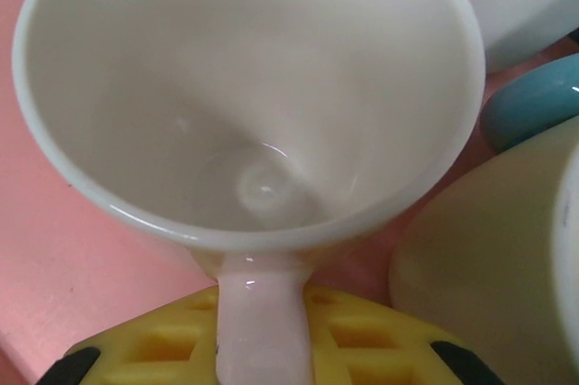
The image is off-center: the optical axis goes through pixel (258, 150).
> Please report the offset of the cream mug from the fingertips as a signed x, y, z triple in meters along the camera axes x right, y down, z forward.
(-0.005, -0.059, 0.038)
